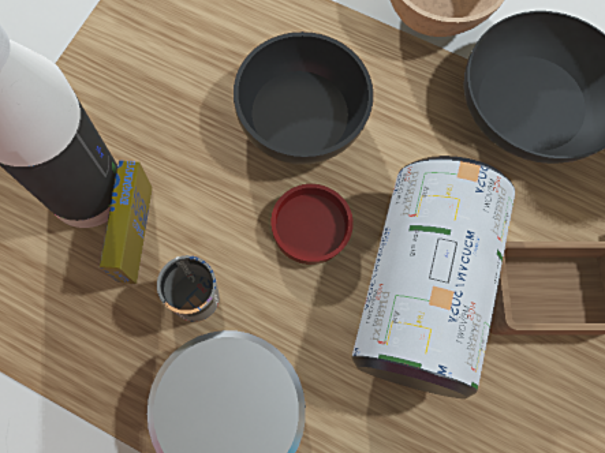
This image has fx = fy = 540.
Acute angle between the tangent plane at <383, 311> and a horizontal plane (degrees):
54 deg
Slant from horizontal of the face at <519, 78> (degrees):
0 deg
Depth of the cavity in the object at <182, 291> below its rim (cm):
4.0 centimeters
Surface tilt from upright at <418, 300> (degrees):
67 deg
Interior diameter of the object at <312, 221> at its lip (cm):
4.5 centimeters
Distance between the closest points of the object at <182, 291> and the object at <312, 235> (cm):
4.5 centimeters
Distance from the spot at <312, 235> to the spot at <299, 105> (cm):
9.1 centimeters
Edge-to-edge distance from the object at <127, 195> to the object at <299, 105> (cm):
6.6 centimeters
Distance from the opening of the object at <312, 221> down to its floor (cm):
1.0 centimeters
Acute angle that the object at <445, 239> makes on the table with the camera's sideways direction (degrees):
75 deg
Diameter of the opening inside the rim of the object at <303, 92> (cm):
8.2 centimeters
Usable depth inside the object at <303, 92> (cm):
2.6 centimeters
